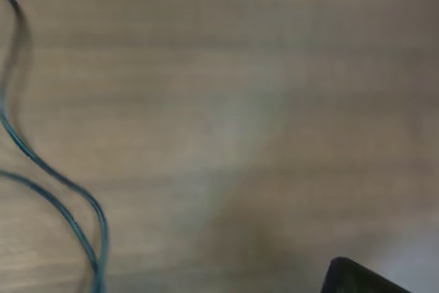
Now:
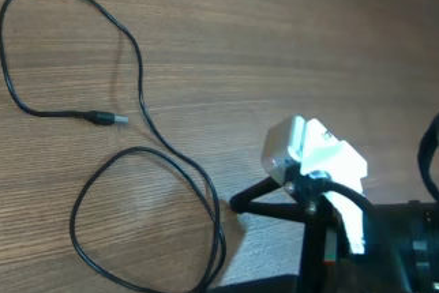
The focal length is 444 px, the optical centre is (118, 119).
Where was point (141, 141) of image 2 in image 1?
[0, 159]
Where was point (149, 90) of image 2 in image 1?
[38, 87]
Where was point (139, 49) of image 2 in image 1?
[31, 28]
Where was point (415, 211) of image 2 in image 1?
moved
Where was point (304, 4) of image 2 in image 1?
out of view
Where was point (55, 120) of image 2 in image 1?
out of view
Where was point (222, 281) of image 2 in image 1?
out of view
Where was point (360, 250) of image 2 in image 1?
out of view
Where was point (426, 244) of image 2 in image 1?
moved
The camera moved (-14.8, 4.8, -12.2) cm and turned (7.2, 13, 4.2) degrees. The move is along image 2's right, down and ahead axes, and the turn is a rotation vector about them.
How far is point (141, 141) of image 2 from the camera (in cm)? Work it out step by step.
Same point in image 1: (0, 159)
Lens distortion: small
With the camera's turn undone = (0, 159) rotated by (-7.2, -13, -4.2) degrees = (-115, 237)
Disparity in x = -115 - 141 = -256 px
Pixels from centre = -115 - 118 = -233 px
Depth = (focal length * move right - pixels from centre * move ahead) / disparity = (444 * (-14.8) - (-233) * (-12.2)) / (-256) = (-6571.2 - 2842.6) / (-256) = -9413.8 / (-256) = 36.8 cm
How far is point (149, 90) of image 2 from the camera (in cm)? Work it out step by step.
Same point in image 1: (38, 87)
Lens distortion: small
With the camera's turn undone = (38, 87) rotated by (-7.2, -13, -4.2) degrees = (-73, 153)
Disparity in x = -73 - 149 = -222 px
Pixels from centre = -73 - 118 = -191 px
Depth = (focal length * move right - pixels from centre * move ahead) / disparity = (444 * (-14.8) - (-191) * (-12.2)) / (-222) = (-6571.2 - 2330.2) / (-222) = -8901.4 / (-222) = 40.1 cm
